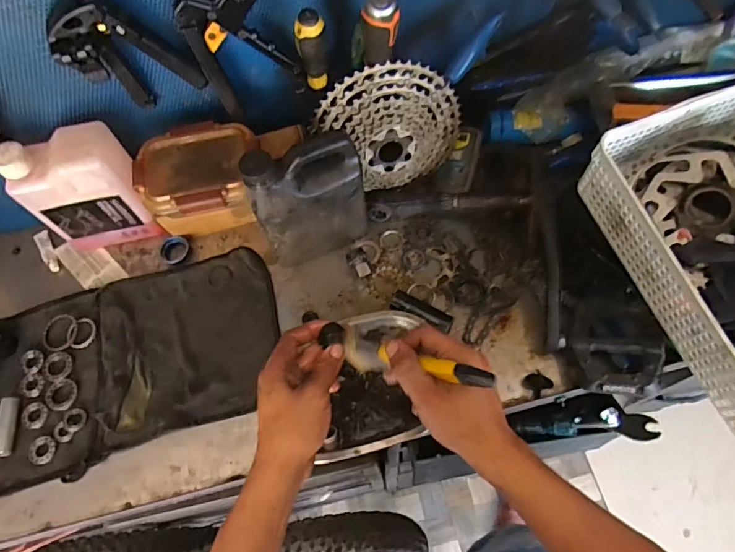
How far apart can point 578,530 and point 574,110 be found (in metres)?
0.54

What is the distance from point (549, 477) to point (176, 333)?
1.518ft

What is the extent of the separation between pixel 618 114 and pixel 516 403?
41.1cm

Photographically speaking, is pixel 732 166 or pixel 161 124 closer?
pixel 732 166

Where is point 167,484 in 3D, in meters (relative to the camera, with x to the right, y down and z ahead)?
(-0.224, 0.233, 0.537)

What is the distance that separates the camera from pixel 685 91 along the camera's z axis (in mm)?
672

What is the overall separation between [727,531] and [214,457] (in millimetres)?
1332

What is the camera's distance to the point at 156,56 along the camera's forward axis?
48.4 centimetres

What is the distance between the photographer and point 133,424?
565 mm

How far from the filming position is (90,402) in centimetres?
57.6

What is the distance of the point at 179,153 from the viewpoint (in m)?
0.58

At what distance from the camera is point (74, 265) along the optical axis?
0.66 metres

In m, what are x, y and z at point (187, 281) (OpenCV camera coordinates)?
(-0.241, 0.008, 0.643)

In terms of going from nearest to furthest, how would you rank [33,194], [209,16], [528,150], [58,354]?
[209,16] < [33,194] < [58,354] < [528,150]

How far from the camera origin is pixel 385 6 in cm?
44.7

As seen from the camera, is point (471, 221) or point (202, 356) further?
point (471, 221)

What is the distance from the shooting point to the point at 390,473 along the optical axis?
46.33 inches

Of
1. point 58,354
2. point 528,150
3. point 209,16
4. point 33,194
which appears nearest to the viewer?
point 209,16

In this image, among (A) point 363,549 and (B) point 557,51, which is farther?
(A) point 363,549

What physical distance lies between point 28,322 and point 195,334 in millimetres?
227

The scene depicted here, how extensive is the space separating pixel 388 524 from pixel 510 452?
538mm

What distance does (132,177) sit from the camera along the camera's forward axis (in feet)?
1.84

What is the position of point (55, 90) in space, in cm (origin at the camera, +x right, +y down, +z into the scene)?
(-34.3, -20.4, 52.7)
